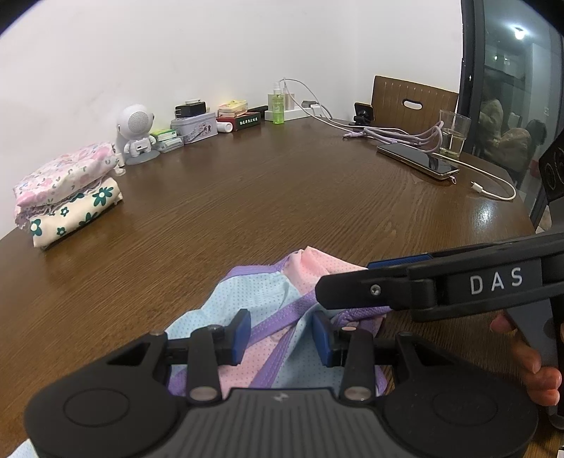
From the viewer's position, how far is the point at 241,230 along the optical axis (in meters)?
0.265

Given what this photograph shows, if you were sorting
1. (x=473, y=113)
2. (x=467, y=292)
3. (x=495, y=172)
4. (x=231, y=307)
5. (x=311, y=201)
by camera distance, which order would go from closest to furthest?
(x=467, y=292)
(x=231, y=307)
(x=311, y=201)
(x=495, y=172)
(x=473, y=113)

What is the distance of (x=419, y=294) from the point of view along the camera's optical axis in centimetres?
9.4

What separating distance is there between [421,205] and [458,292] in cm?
26.4

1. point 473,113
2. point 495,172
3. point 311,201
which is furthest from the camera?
point 473,113

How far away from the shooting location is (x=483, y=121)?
1.480 m

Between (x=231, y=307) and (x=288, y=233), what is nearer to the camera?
(x=231, y=307)

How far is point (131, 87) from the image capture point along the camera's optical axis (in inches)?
17.41

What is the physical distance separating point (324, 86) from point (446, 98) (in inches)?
21.76

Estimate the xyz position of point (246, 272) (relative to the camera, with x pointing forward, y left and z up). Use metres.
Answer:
(0.202, 0.028, -0.014)

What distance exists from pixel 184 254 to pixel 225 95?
638 millimetres

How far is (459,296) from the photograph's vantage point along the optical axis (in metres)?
0.081

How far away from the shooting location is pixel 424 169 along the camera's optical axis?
0.395 meters

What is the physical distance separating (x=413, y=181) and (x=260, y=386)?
0.372 meters

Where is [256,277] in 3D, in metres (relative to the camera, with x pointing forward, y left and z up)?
(0.197, 0.019, -0.016)

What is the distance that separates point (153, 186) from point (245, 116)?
39.2 centimetres

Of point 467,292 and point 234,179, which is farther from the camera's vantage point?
point 234,179

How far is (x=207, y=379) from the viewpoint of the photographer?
6.6cm

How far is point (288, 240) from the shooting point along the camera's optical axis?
24.9cm

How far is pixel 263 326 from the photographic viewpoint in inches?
6.42

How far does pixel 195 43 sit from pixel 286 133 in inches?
14.76

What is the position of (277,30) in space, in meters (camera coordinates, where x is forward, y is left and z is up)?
(0.669, 0.016, 0.790)

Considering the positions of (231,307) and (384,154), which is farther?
(384,154)
